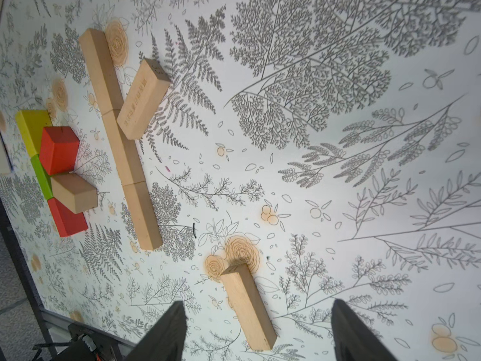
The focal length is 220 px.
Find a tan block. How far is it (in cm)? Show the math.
Pixel: (152, 82)
Edges: (127, 137), (159, 64)
Span in pixels = sqrt((159 - 127)**2 + (137 - 64)**2) = 80 px
Physical span ~ 7.7 cm
Distance = focal length * physical span / span in pixels = 220 * 7.7 / 80 = 21.2 cm
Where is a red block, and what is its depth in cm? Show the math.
Pixel: (59, 140)
Edges: (55, 173), (62, 126)
Span in pixels = sqrt((62 - 55)**2 + (173 - 126)**2) = 48 px
Physical span ~ 6.5 cm
Distance = focal length * physical span / span in pixels = 220 * 6.5 / 48 = 29.8 cm
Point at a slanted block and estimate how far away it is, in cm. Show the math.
Pixel: (74, 192)
Edges: (53, 175), (93, 207)
Span in pixels = sqrt((93 - 53)**2 + (207 - 175)**2) = 51 px
Physical span ~ 6.9 cm
Distance = focal length * physical span / span in pixels = 220 * 6.9 / 51 = 29.8 cm
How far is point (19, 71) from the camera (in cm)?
34.4
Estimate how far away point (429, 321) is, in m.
0.145
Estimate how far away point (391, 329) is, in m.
0.158
